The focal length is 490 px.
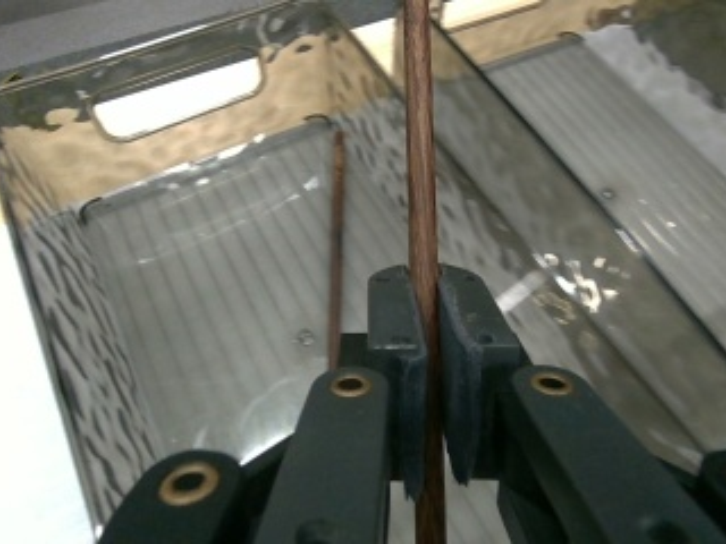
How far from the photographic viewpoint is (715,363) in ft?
0.498

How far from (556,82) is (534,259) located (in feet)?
0.664

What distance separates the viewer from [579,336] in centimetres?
16.3

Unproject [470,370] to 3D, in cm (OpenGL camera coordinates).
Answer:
(1.7, -1.6, -7.7)

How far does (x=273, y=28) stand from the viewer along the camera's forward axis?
0.242m

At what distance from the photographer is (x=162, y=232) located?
25.7cm

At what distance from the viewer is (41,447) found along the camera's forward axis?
205 millimetres

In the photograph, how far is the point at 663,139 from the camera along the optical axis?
292 millimetres

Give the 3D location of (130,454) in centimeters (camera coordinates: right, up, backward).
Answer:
(-8.0, -6.3, -17.0)

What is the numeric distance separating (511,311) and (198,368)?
0.138m

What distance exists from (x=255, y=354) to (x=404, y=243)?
0.092m

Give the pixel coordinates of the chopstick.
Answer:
(418, 137)

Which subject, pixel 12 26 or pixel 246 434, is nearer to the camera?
pixel 246 434

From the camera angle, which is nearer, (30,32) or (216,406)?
(216,406)

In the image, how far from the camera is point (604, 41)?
32.3 cm

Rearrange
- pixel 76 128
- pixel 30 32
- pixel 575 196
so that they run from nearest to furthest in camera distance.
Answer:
pixel 575 196 → pixel 76 128 → pixel 30 32

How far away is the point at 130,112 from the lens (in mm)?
241

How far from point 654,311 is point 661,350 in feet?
0.051
